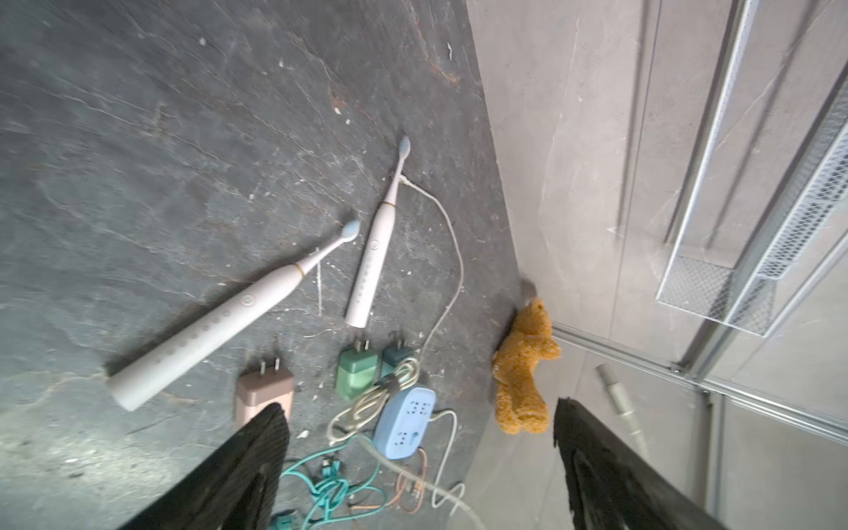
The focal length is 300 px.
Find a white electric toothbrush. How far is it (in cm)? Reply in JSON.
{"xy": [134, 385], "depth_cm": 18.7}
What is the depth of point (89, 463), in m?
0.194
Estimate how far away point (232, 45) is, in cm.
21.2
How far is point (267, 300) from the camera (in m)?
0.245
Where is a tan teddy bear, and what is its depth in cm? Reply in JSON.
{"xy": [528, 345], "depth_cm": 72.3}
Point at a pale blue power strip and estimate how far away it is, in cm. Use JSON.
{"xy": [404, 418], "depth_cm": 42.4}
